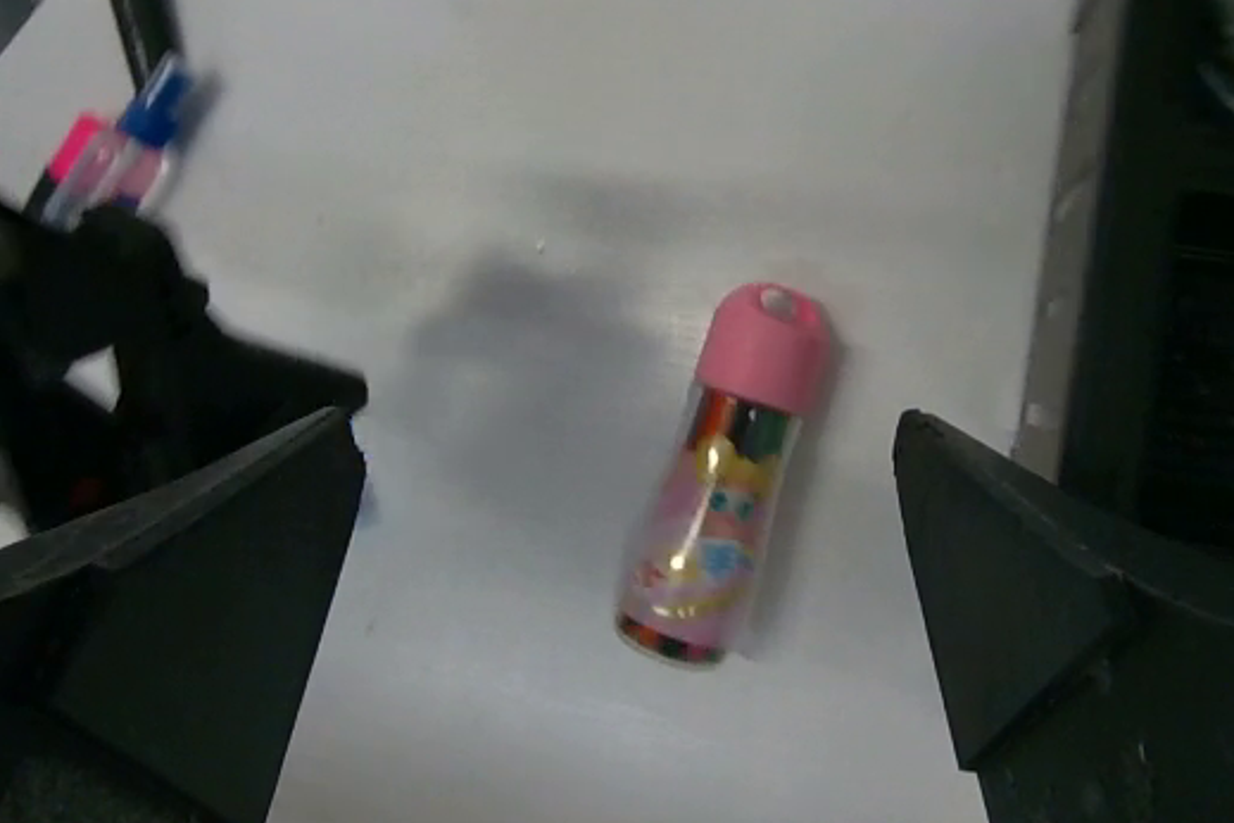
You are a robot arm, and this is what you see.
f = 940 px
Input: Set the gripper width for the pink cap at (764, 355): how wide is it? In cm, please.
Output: 4.0 centimeters.
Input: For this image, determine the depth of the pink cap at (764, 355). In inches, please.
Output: 12.4 inches.
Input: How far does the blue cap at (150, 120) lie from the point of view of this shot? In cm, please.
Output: 42.2 centimeters.
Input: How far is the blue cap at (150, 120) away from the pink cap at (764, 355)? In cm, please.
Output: 30.5 centimeters.
